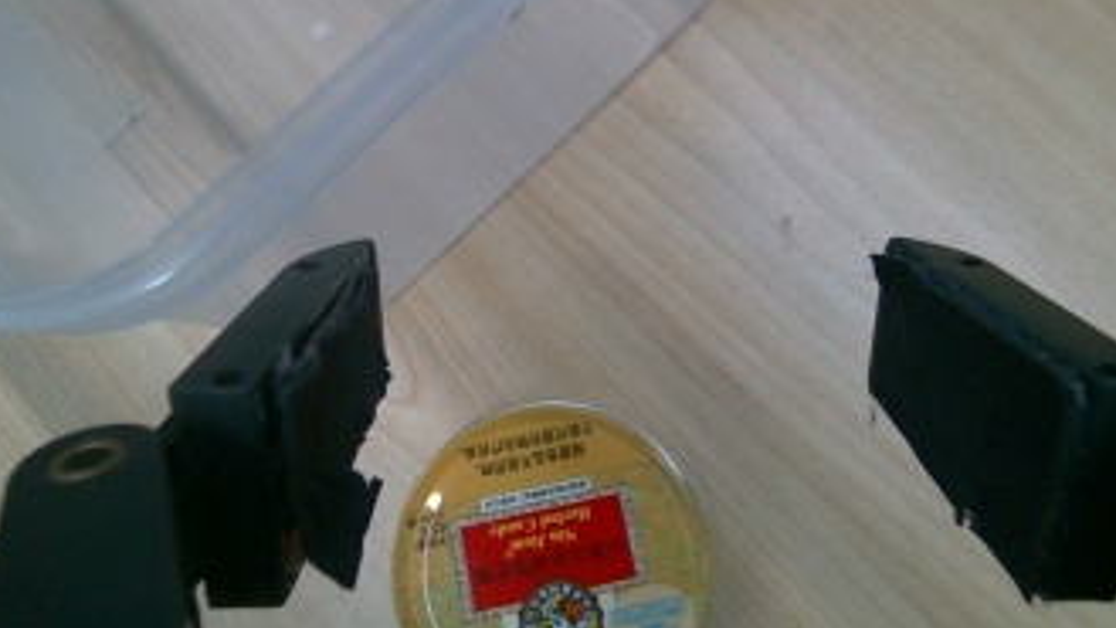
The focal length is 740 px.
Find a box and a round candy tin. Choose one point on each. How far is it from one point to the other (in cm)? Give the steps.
Box: pixel (228, 42), depth: about 21.8 cm
Round candy tin: pixel (554, 534), depth: about 16.0 cm
Difference across the image: about 15.6 cm
Depth difference = 21.8 - 16.0 = 5.8 cm
Total distance = sqrt(difference across the image^2 + depth difference^2) = sqrt(15.6^2 + 5.8^2) = 16.6 cm
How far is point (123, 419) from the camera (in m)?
0.194
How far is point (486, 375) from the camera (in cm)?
19.1
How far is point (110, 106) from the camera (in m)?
0.215
